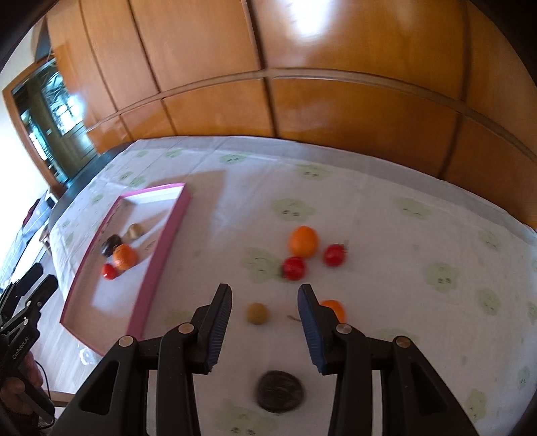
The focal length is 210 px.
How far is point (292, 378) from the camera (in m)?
0.15
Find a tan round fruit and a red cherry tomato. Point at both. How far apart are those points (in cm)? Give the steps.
Tan round fruit: pixel (258, 314), depth ≈ 19.8 cm
Red cherry tomato: pixel (293, 268), depth ≈ 22.3 cm
Difference across the image ≈ 5.7 cm
Depth difference = 22.3 - 19.8 = 2.5 cm
Distance = sqrt(difference across the image^2 + depth difference^2) = sqrt(5.7^2 + 2.5^2) = 6.2 cm
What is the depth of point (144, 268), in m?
0.27
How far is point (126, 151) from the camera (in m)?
0.66
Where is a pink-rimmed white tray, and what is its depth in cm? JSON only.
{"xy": [103, 311], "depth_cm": 23.2}
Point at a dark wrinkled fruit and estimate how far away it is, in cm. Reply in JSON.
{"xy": [112, 242], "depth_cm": 27.5}
